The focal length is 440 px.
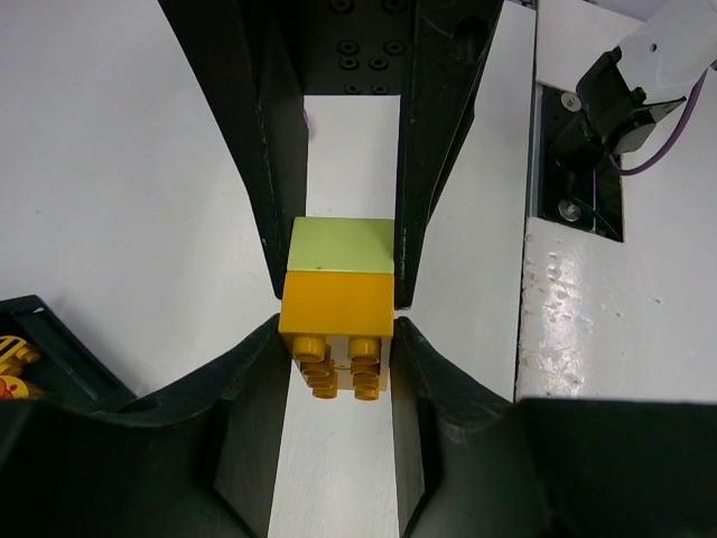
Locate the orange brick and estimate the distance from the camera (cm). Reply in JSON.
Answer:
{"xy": [336, 303], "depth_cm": 11.9}

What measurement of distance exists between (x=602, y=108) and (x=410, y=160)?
0.42m

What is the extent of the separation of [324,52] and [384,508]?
36.6cm

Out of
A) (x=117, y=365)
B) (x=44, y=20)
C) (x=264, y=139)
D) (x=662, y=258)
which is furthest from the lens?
(x=662, y=258)

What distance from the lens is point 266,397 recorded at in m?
0.11

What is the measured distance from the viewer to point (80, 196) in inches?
16.04

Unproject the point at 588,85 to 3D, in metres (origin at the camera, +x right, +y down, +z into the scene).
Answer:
(0.239, -0.193, 0.441)

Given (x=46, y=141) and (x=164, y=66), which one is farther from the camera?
(x=164, y=66)

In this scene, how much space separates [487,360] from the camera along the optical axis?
0.44 m

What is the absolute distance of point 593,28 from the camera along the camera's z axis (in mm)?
635

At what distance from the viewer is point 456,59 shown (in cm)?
9.7

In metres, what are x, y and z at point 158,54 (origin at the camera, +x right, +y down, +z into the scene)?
(-0.213, -0.241, 0.473)

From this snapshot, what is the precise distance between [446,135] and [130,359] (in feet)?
1.18

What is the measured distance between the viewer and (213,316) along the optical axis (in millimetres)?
399

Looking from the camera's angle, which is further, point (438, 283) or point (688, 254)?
point (688, 254)

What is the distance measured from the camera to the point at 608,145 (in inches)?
17.78

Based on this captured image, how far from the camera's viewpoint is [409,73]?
0.10 meters

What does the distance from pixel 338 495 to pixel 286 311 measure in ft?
1.03
